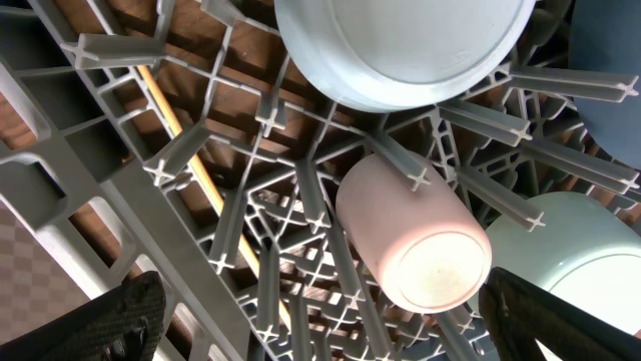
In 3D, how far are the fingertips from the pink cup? 72 mm
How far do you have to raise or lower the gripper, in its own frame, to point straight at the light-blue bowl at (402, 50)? 64 mm up
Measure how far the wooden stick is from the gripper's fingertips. 151 mm
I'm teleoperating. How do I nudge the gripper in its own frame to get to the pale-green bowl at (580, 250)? 150 mm right; 42 mm down; 80 mm forward
